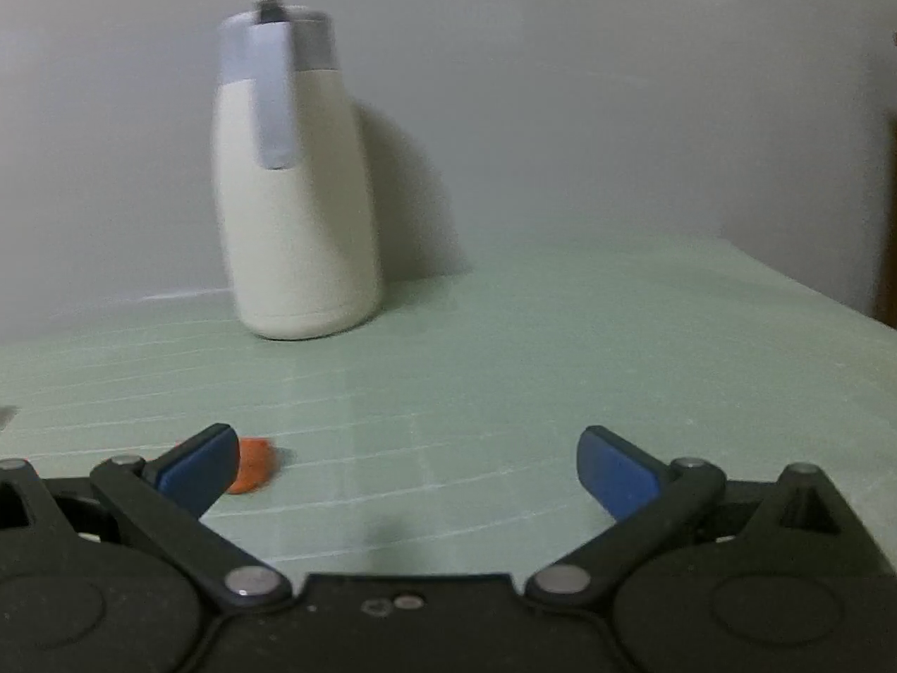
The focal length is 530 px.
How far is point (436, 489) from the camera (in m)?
0.24
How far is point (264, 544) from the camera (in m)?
0.21
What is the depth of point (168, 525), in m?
0.07
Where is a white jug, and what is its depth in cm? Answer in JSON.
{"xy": [318, 242], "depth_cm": 39.2}
